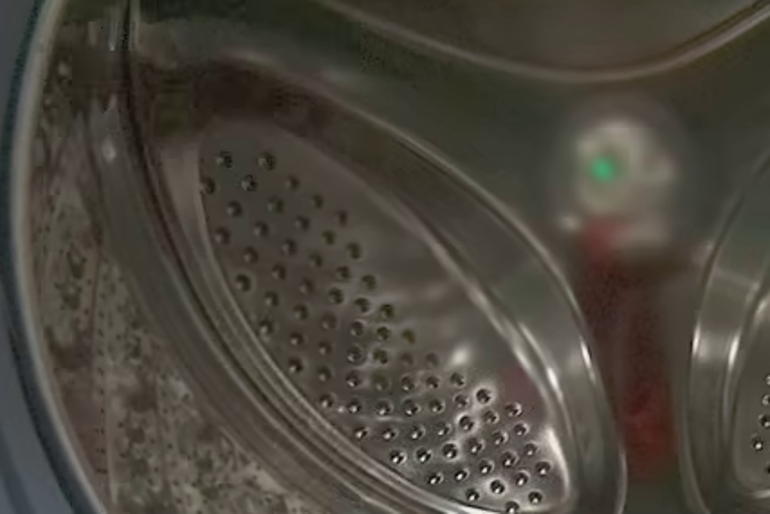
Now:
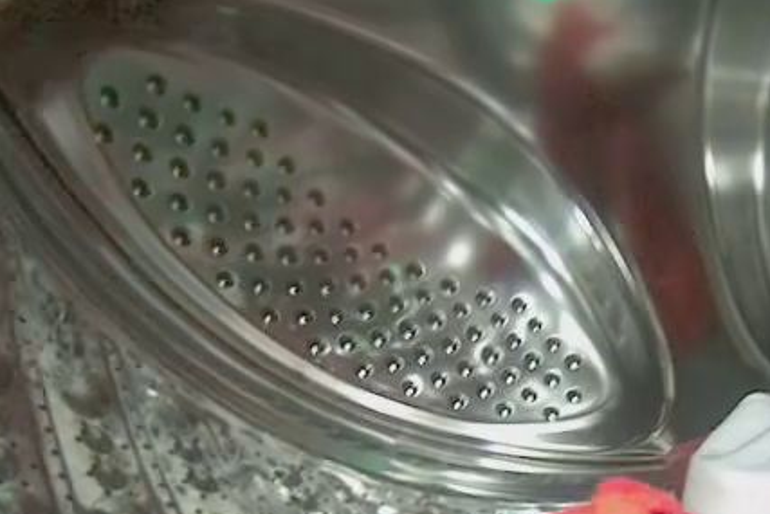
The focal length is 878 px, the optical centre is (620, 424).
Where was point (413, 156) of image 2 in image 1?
[460, 269]
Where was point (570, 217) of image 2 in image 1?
[575, 349]
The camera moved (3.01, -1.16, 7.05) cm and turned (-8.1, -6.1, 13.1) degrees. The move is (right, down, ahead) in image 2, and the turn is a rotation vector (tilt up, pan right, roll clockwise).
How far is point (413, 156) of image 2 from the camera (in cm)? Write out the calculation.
Match in image 1: (460, 269)
Lens distortion: small
Corrected for the turn = (460, 269) rotated by (8.1, 6.1, -13.1) degrees = (505, 172)
Disparity in x = 505 − 413 = 92 px
Pixels from centre = 505 − 620 = -115 px
Depth = (focal length × move right − pixels from centre × move ahead) ÷ disparity = (878 × 3.01 − (-115) × 7.05) ÷ 92 = (2642.78 − (-810.75)) ÷ 92 = 3453.53 ÷ 92 = 37.5 cm
